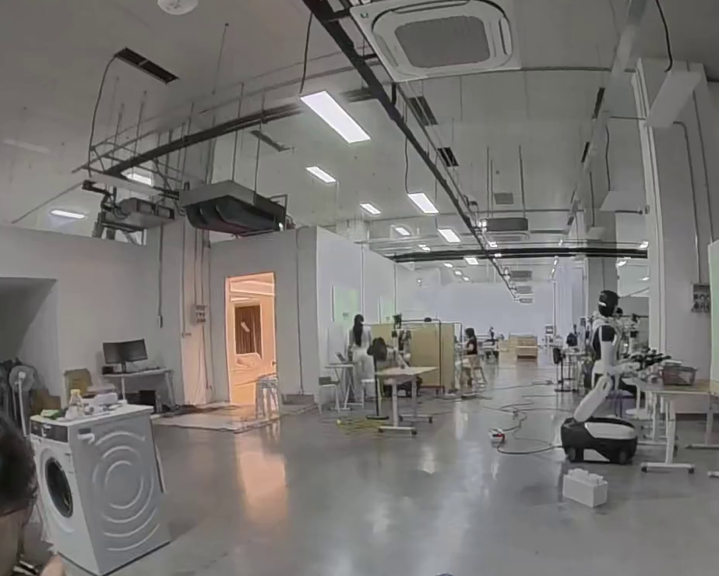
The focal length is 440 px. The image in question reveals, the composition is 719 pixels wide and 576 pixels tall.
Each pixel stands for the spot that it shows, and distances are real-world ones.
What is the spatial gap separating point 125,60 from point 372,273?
17.407 ft

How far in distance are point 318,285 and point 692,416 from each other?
5687mm

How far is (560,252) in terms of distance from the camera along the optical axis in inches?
257.74

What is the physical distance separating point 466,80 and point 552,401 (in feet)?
15.818

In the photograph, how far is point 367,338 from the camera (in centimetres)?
710.3

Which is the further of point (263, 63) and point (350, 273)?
point (350, 273)

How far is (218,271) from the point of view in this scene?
25.484ft

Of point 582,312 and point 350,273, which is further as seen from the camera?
point 350,273

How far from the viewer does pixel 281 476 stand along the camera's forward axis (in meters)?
3.672

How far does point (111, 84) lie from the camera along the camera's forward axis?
573.0 cm

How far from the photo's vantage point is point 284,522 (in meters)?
2.678

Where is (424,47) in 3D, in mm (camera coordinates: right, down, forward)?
(384, -1782, 3002)

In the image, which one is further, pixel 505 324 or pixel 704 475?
pixel 505 324

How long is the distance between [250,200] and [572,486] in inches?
235.54

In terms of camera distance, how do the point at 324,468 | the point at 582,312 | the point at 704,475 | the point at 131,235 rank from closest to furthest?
the point at 704,475, the point at 324,468, the point at 582,312, the point at 131,235

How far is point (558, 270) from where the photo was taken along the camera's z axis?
6.560m

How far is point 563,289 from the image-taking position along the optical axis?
6.484 metres

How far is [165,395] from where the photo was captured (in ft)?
22.657

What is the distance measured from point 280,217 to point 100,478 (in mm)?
5944

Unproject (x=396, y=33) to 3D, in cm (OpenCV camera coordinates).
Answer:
(16.9, -178.9, 283.2)

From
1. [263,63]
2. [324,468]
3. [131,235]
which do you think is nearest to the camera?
[324,468]

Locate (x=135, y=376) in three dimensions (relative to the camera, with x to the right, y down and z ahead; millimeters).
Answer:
(-3612, 1217, 6540)

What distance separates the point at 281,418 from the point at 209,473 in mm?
2437
